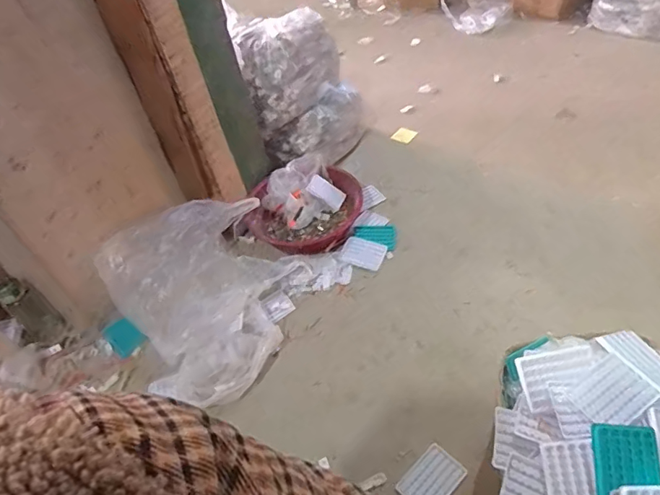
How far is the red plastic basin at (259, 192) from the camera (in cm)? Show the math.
Edge pixels: (248, 213), (360, 213)
Physical span ≈ 35.8 cm
Span in pixels = 360 − 248 = 112 px
Focal length ≈ 500 px
Depth = focal length × physical span ÷ span in pixels = 500 × 35.8 ÷ 112 = 159.8 cm
